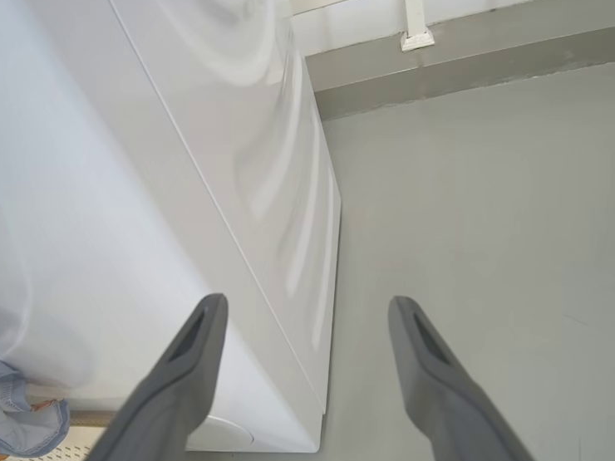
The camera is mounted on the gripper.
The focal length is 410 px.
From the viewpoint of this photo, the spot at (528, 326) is 0.429 metres away.
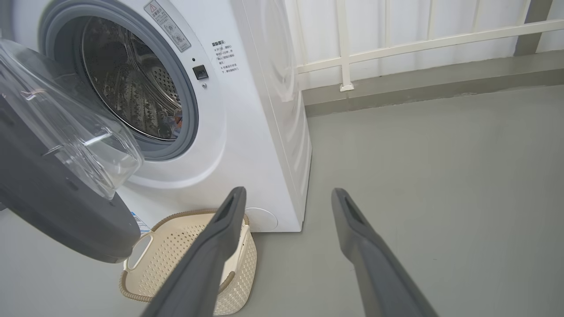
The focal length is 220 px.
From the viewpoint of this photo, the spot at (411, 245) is 0.463 metres away.
